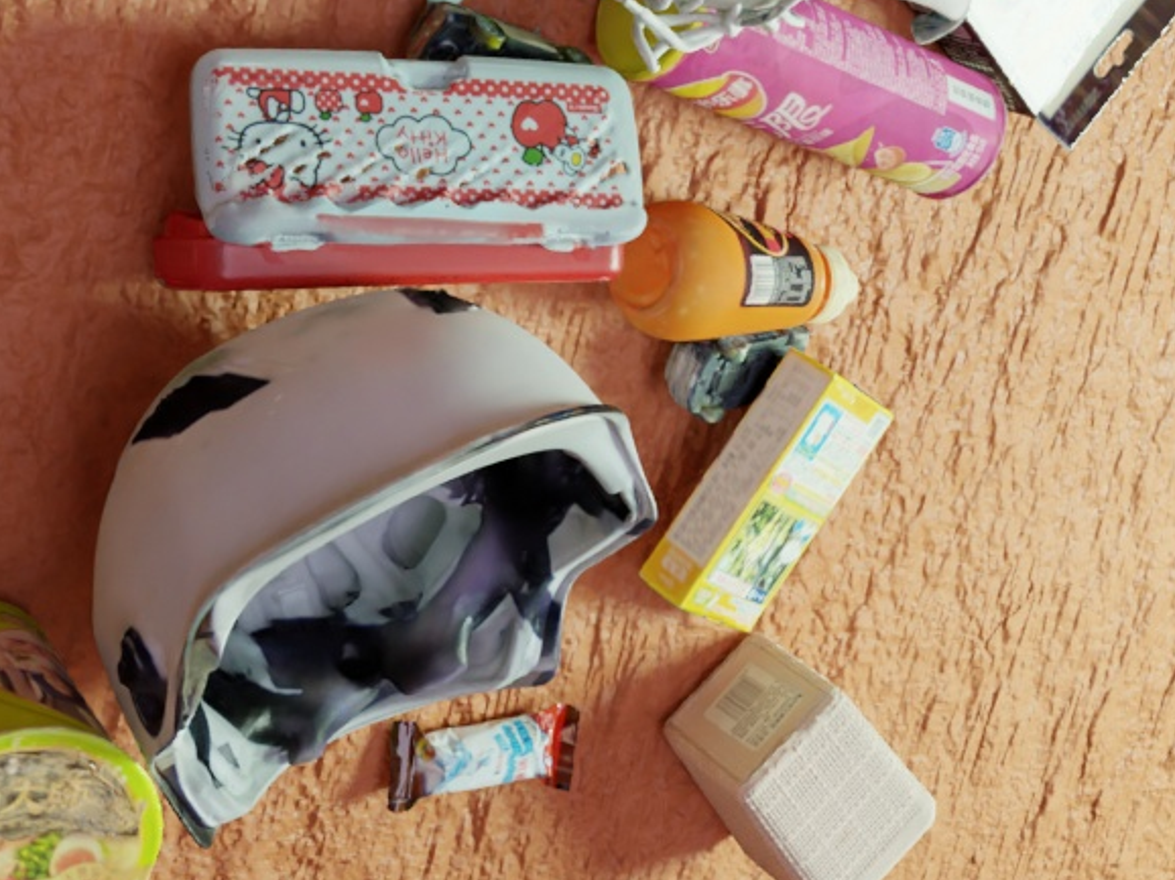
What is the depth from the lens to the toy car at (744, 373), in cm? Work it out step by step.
Edge pixels: (665, 365), (807, 347)
True size across the view ≈ 7.2 cm
Apparent size = √((807 − 665)² + (365 − 347)²) = 143 px
Focal length ≈ 1870 px
Distance from the camera = focal length × true size ÷ apparent size = 1870 × 7.2 ÷ 143 = 94.2 cm
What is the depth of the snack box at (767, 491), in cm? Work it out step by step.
Edge pixels: (845, 379), (686, 611)
True size across the view ≈ 14.4 cm
Apparent size = √((845 − 686)² + (611 − 379)²) = 281 px
Distance from the camera = focal length × true size ÷ apparent size = 1870 × 14.4 ÷ 281 = 95.8 cm
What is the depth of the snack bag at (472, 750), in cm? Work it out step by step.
Edge pixels: (393, 766), (576, 744)
True size across the view ≈ 9.2 cm
Apparent size = √((576 − 393)² + (766 − 744)²) = 184 px
Distance from the camera = focal length × true size ÷ apparent size = 1870 × 9.2 ÷ 184 = 93.5 cm
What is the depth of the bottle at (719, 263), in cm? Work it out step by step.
Edge pixels: (626, 244), (841, 313)
True size across the view ≈ 11.0 cm
Apparent size = √((841 − 626)² + (313 − 244)²) = 226 px
Distance from the camera = focal length × true size ÷ apparent size = 1870 × 11.0 ÷ 226 = 91.0 cm
